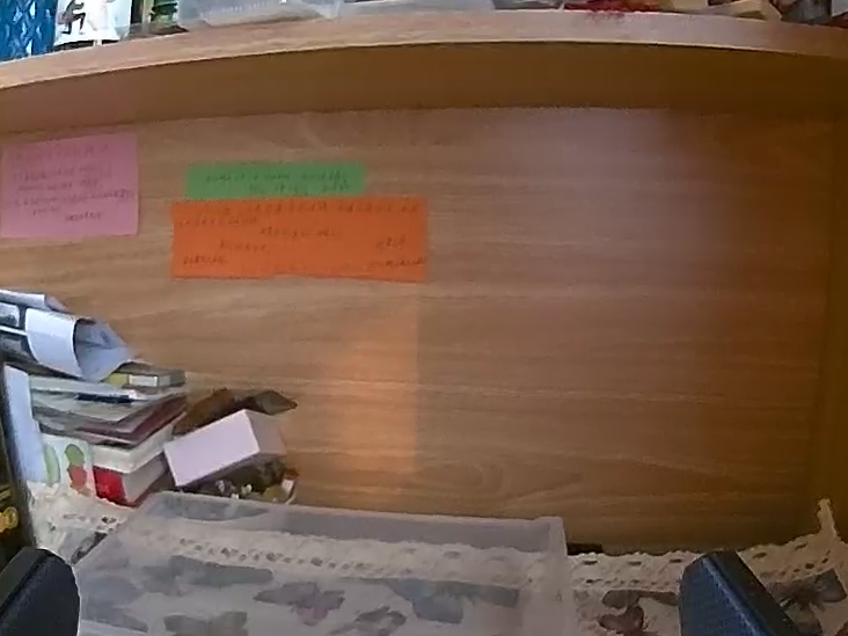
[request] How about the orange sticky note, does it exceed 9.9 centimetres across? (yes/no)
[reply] no
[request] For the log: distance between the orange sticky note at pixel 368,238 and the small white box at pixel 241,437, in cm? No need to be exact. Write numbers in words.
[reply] seventeen centimetres
